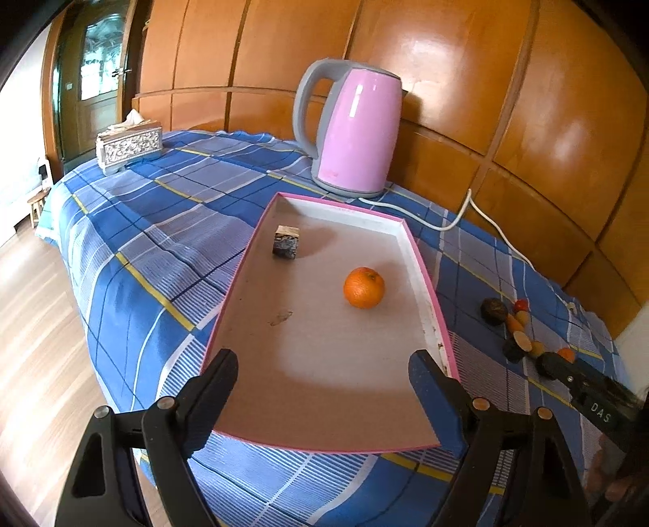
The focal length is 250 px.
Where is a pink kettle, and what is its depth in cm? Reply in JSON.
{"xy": [353, 129], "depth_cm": 34.5}
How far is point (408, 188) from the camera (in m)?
0.541
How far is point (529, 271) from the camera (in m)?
0.388
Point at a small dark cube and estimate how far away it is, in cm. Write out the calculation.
Position in the image: (286, 242)
Edge pixels: (283, 257), (288, 226)
Size in the image = √((288 − 283)² + (257 − 226)²) = 31 px
Physical size ≈ 3.3 cm
Depth = focal length × physical size / size in the image = 250 × 3.3 / 31 = 26.6 cm
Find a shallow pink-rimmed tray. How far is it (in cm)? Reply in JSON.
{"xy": [426, 285], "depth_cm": 24.7}
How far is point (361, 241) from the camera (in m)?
0.321
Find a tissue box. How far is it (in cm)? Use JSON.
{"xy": [130, 145], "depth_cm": 37.7}
